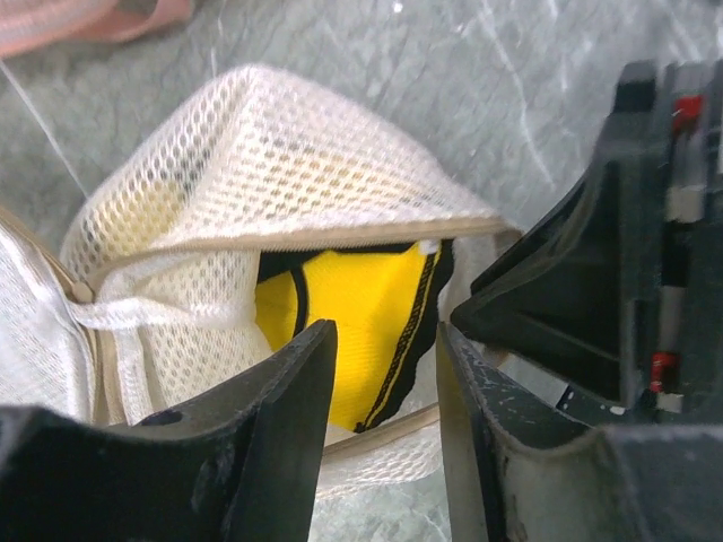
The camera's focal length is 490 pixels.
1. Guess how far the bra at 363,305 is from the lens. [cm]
18.9 cm
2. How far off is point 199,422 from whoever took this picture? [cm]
7.5 cm
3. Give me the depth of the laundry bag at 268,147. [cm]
15.7 cm
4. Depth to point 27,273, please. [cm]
18.3 cm
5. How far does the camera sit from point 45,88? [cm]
23.2 cm
